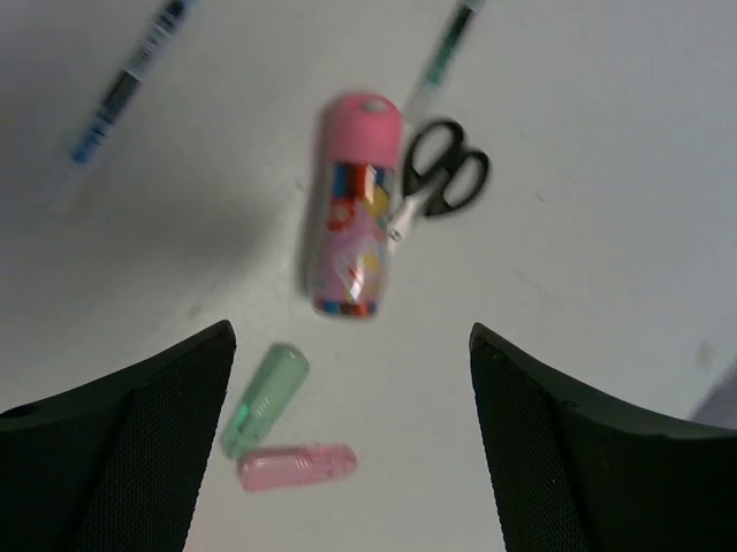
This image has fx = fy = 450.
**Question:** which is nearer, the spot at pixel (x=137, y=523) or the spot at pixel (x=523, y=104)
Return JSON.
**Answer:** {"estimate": "spot at pixel (x=137, y=523)"}

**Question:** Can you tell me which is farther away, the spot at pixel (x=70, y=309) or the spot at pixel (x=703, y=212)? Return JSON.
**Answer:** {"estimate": "spot at pixel (x=703, y=212)"}

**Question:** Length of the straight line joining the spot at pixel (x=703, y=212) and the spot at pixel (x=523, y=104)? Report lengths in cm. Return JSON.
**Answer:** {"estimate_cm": 24.1}

